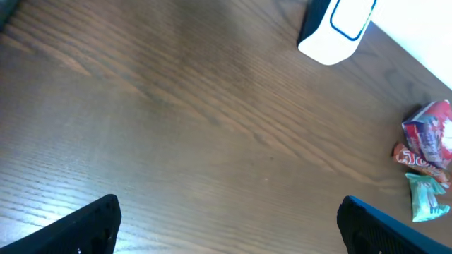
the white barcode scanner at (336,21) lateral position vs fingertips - Right 7 inches.
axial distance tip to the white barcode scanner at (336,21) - 13 inches.
